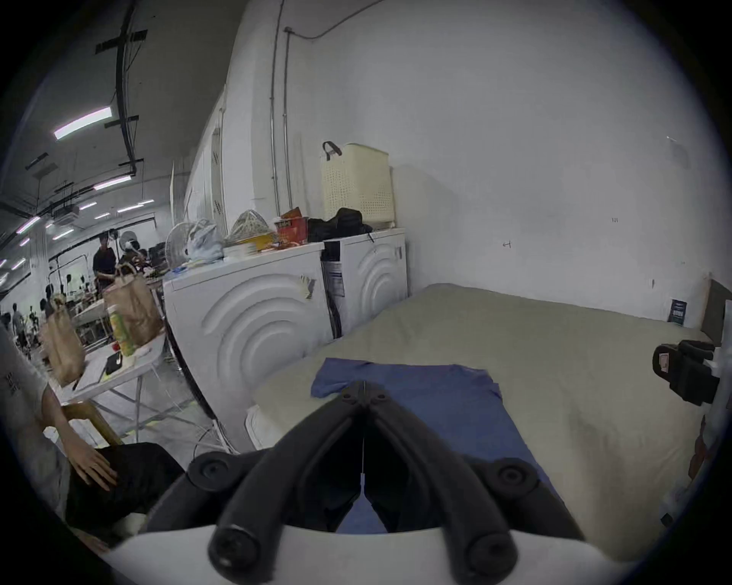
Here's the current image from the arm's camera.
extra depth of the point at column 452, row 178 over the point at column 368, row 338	33 cm
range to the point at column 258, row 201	134 cm
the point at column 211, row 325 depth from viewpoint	50 cm
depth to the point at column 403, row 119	109 cm
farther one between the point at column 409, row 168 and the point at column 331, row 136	the point at column 331, row 136
